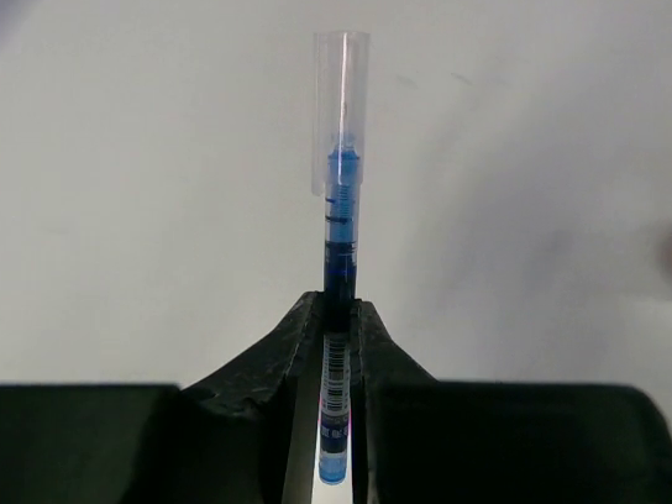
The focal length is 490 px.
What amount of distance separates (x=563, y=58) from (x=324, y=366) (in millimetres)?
292

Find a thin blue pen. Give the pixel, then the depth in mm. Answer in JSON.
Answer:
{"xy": [341, 201], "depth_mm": 134}

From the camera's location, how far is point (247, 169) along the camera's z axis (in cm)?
35.5

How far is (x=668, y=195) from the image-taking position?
0.296 m

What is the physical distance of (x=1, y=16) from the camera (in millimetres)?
391

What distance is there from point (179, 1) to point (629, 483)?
44.1cm

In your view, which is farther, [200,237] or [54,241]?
[54,241]

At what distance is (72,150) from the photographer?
38.6 cm

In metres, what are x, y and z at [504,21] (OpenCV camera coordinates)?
(0.118, -0.162, 0.334)

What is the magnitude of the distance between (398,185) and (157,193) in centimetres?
17.9

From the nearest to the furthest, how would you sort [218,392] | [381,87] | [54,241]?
[218,392]
[381,87]
[54,241]

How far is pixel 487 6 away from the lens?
13.30 inches

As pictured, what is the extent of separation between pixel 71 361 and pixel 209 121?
20.3 centimetres

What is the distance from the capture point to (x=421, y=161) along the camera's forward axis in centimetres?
33.1

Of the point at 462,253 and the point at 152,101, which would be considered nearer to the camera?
the point at 462,253

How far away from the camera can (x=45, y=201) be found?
38.4 cm

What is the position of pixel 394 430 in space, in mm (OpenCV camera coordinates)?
(4, 14, 36)

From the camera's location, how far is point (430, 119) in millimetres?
334
